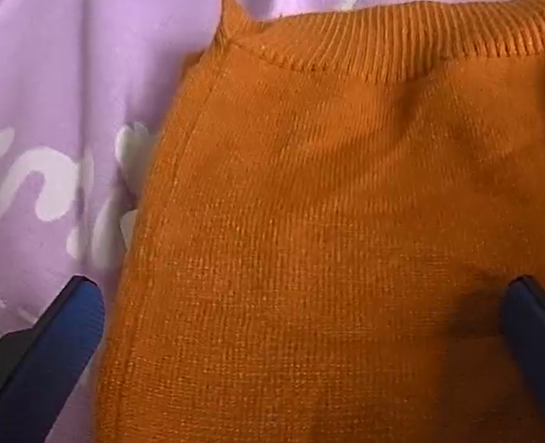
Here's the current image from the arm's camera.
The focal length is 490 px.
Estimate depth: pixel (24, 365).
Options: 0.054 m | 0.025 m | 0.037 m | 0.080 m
0.080 m
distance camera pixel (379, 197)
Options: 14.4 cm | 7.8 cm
14.4 cm
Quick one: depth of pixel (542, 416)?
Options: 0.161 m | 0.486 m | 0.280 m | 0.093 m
0.093 m
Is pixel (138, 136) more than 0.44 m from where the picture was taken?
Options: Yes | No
No
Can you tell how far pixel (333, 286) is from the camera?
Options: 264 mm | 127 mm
127 mm
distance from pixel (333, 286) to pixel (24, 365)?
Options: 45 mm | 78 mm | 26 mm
78 mm
